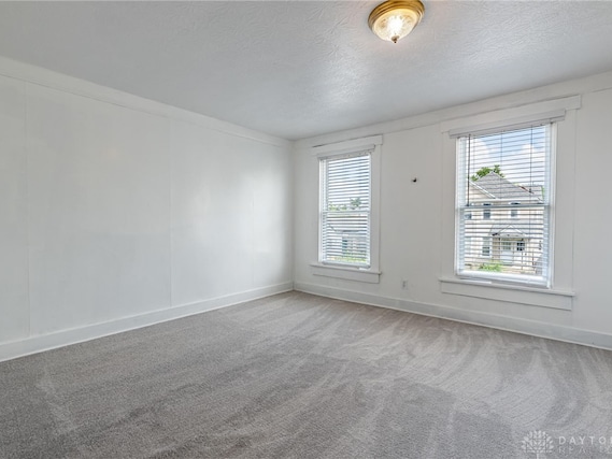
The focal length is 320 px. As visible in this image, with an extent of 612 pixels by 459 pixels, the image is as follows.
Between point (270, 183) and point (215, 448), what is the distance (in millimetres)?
3974

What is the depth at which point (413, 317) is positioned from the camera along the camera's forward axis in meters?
3.99

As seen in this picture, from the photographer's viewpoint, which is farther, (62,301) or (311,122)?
(311,122)

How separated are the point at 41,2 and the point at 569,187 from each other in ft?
15.1

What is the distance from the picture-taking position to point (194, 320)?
3793 millimetres

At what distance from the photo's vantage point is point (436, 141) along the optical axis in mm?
4031

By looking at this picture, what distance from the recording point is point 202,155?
4.14m

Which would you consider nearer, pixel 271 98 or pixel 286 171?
pixel 271 98

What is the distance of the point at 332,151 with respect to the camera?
4.98 metres

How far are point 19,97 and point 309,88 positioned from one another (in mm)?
2628

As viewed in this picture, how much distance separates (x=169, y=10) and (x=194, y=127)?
2.06m

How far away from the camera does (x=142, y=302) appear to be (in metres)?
3.56

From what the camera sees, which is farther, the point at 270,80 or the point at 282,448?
the point at 270,80

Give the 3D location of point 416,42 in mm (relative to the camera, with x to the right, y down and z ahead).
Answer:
(845, -1433, 2446)

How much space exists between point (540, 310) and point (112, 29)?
463 centimetres

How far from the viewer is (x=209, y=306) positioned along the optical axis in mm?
4229

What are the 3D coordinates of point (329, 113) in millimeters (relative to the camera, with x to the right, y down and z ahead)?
(298, -1488, 4057)

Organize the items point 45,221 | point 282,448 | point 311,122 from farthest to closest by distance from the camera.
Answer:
point 311,122
point 45,221
point 282,448

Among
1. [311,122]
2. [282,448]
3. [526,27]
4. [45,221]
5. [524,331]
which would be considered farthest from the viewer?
[311,122]

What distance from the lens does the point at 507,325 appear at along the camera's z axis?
3.55 m

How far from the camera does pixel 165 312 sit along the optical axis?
376 cm

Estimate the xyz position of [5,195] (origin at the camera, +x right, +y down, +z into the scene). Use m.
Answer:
(-2.58, -0.30, 2.64)

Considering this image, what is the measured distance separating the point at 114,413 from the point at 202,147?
313 centimetres
